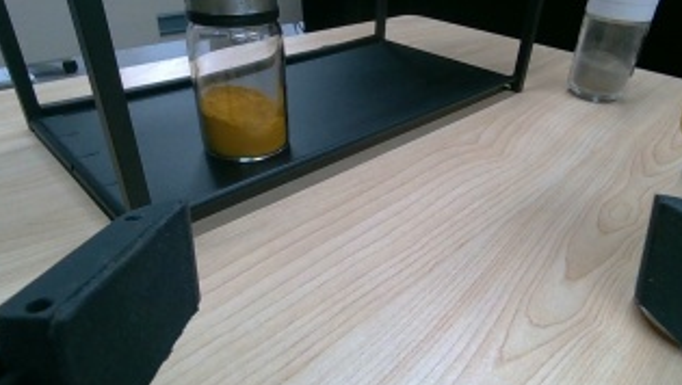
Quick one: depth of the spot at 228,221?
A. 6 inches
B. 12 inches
B
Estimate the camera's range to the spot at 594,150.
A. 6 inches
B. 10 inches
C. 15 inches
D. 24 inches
C
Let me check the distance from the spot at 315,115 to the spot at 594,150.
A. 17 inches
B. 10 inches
B
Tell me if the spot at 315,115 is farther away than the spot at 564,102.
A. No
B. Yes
A
